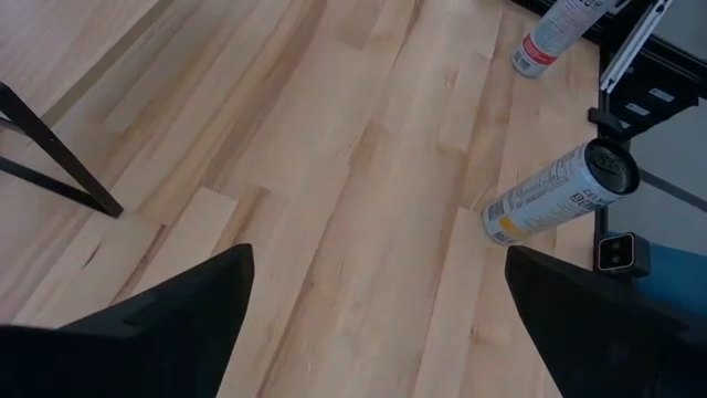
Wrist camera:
Prompt: How long is the can at pixel (x=590, y=177) please?
Response: I'd say 0.158 metres.

Prompt: What's the minimum gripper opening that fits around the can at pixel (x=590, y=177)?
Response: The can at pixel (x=590, y=177): about 0.052 metres.

Prompt: Let me know the depth of the can at pixel (x=590, y=177).
Response: I'd estimate 0.295 metres.

